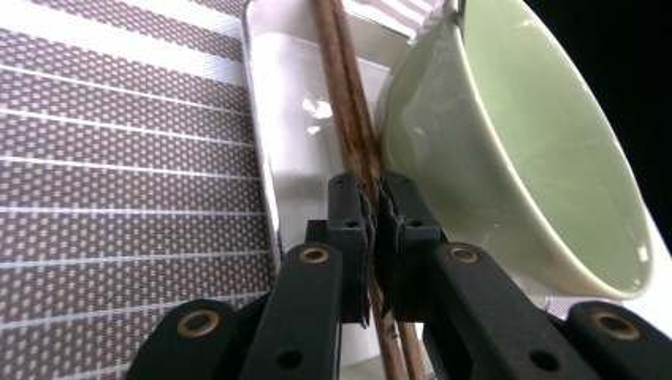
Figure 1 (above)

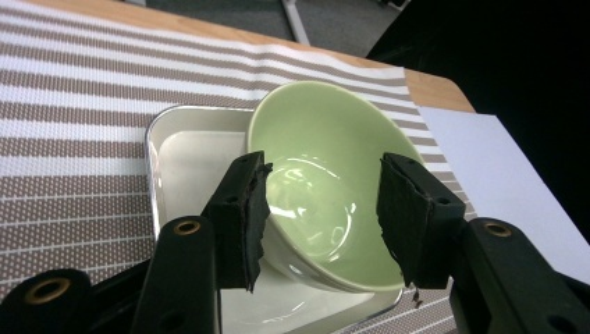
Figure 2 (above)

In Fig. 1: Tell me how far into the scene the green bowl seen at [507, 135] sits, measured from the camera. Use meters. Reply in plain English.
That's 0.18 metres.
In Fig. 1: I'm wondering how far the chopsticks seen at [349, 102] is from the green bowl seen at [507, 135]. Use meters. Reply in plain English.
That's roughly 0.09 metres.
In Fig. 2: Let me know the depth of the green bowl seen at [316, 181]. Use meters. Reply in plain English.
Looks like 0.22 metres.
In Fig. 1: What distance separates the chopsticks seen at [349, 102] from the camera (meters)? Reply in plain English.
I'd say 0.13 metres.
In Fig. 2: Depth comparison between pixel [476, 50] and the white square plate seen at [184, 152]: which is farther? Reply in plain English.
Pixel [476, 50] is further away.
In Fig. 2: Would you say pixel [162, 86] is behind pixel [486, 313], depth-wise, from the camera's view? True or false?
true
